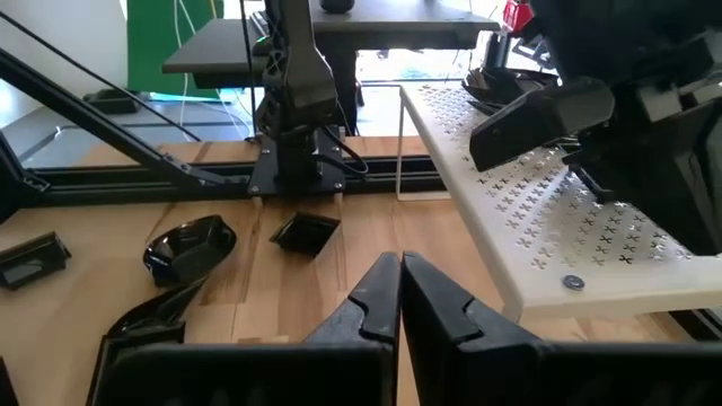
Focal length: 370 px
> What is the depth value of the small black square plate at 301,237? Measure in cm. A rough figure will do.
42 cm
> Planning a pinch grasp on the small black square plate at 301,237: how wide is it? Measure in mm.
60 mm
